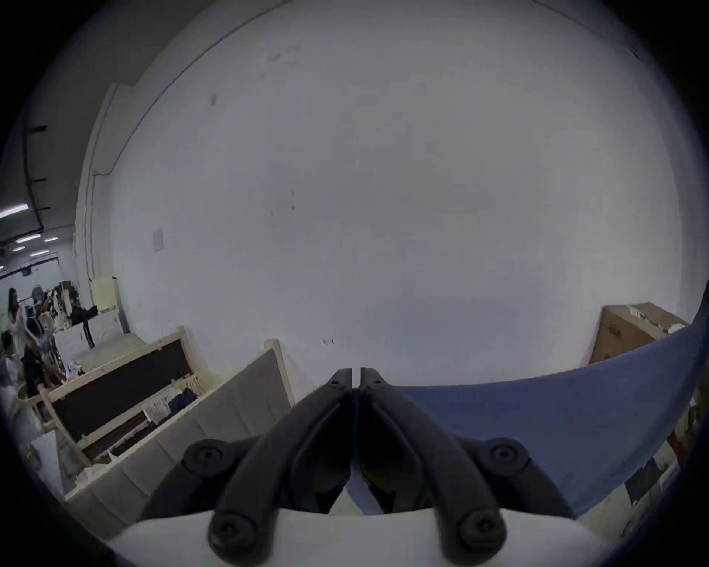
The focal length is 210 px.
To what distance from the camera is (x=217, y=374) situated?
3.763 feet

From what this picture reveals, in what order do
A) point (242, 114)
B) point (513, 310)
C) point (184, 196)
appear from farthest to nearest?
point (184, 196)
point (242, 114)
point (513, 310)

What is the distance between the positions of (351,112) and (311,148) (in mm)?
215

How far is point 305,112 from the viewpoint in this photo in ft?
2.183

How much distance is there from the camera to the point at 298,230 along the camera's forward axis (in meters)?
0.788

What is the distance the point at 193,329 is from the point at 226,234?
750 mm

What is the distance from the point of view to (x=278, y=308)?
88.9cm

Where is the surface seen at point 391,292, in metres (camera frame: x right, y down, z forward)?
(0.132, 0.029, 0.744)

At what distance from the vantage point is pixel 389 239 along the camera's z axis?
0.707 m

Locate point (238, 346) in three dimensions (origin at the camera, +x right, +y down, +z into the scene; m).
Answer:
(-0.643, 0.346, 1.019)

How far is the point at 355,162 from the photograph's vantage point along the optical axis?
67.5 centimetres

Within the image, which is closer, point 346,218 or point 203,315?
point 346,218

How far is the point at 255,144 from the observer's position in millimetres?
753

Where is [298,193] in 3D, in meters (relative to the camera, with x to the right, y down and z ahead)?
(-0.219, -0.356, 0.755)

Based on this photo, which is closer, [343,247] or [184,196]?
[343,247]

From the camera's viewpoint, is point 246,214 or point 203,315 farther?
point 203,315

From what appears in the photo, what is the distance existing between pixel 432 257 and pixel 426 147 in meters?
0.392

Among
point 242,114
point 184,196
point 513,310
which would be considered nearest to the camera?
point 513,310

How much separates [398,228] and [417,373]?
56.7cm

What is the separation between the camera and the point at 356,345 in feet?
2.706

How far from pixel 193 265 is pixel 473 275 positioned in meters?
1.414

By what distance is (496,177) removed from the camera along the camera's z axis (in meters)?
0.554

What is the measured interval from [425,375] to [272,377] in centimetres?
68.0
